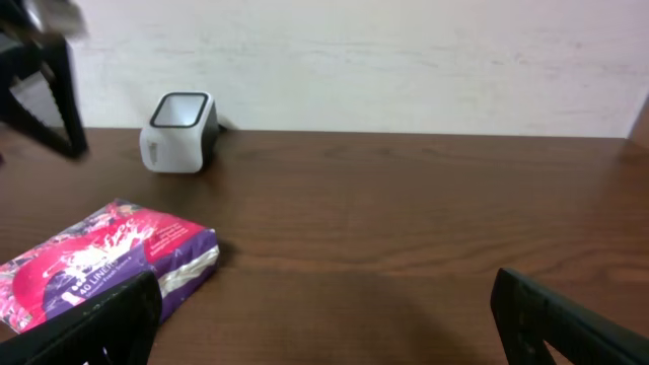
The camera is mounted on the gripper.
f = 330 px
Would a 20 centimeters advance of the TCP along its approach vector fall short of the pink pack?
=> No.
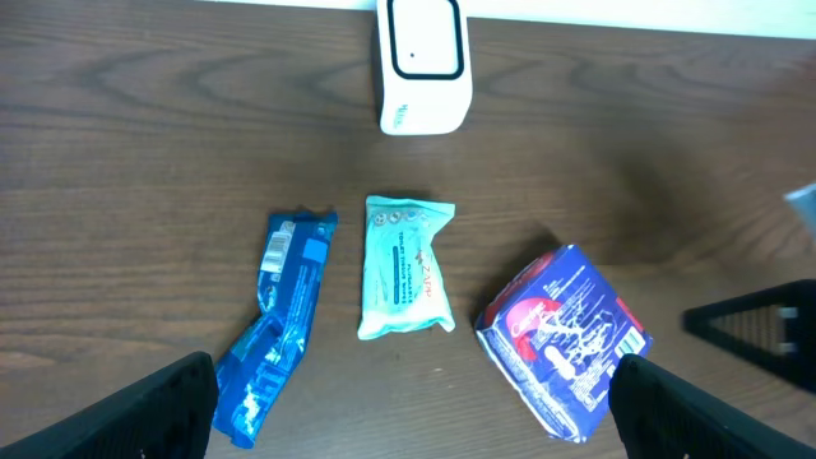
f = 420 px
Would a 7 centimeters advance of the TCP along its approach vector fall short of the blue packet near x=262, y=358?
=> Yes.
